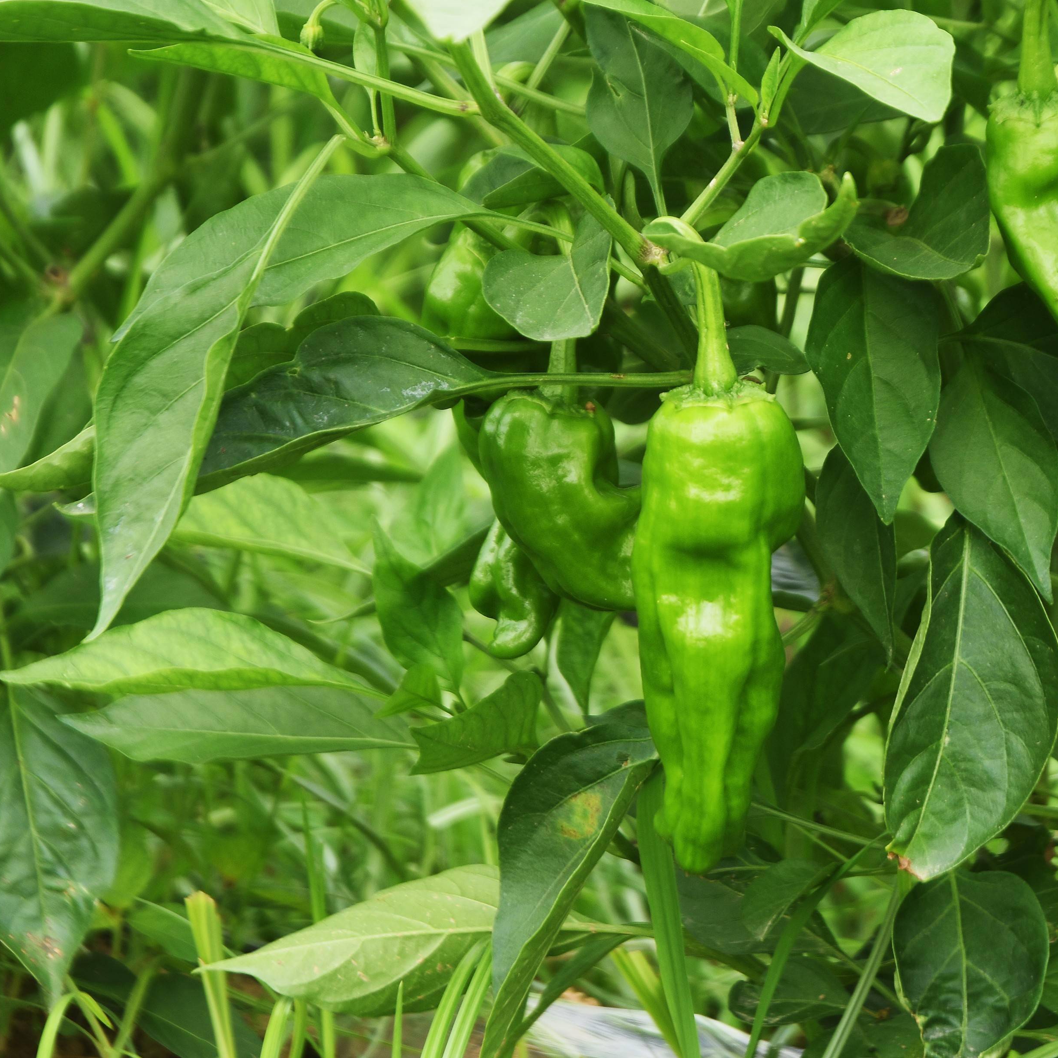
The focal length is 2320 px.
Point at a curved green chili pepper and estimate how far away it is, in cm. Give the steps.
Pixel: (713, 587)
Endpoints: (700, 866), (713, 276)
Size in pixels = sqrt((713 - 700)**2 + (866 - 276)**2) = 590 px
True size ~ 14.7 cm
Distance = focal length * true size / size in pixels = 2320 * 14.7 / 590 = 57.8 cm
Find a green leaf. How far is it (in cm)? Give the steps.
Pixel: (205, 339)
Endpoints: (97, 628), (378, 174)
Size in pixels = sqrt((378 - 97)**2 + (628 - 174)**2) = 534 px
True size ~ 12.6 cm
Distance = focal length * true size / size in pixels = 2320 * 12.6 / 534 = 54.7 cm
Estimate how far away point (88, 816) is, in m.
0.76
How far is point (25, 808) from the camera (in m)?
0.76
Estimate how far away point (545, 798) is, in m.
0.62
